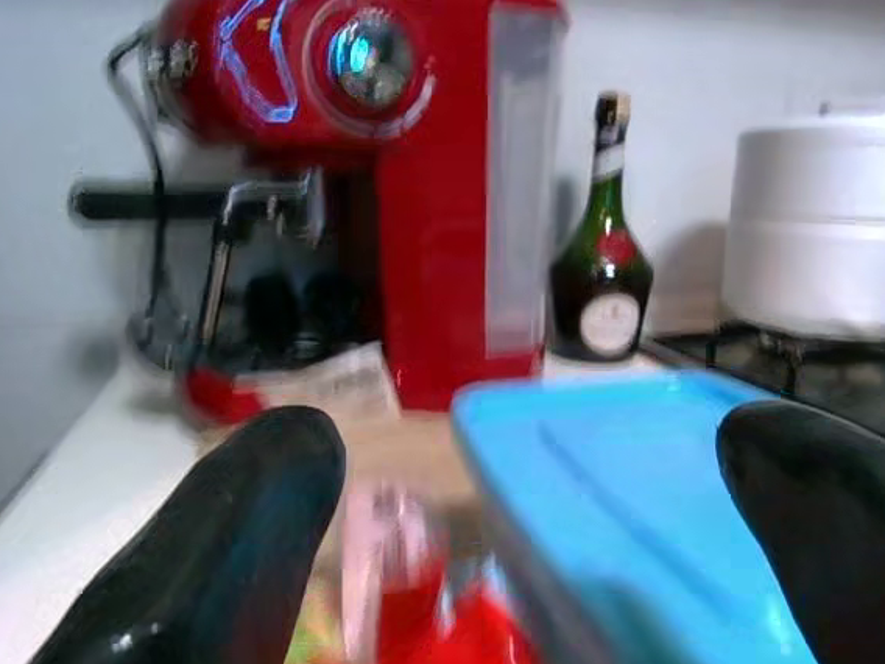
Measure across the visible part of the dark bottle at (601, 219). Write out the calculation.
Real size ≈ 24.2 cm
Opposite edges: (601, 95), (601, 360)
Size in pixels = 360 − 95 = 265 px
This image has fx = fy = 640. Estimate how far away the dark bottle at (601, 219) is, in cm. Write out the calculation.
Distance = focal length × real size / size in pixels = 640 × 24.2 / 265 = 58.4 cm
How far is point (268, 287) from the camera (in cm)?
53.9
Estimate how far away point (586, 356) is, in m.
0.607
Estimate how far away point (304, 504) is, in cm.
8.3
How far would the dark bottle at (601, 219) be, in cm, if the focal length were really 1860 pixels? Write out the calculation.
Distance = focal length × real size / size in pixels = 1860 × 24.2 / 265 = 169.9 cm
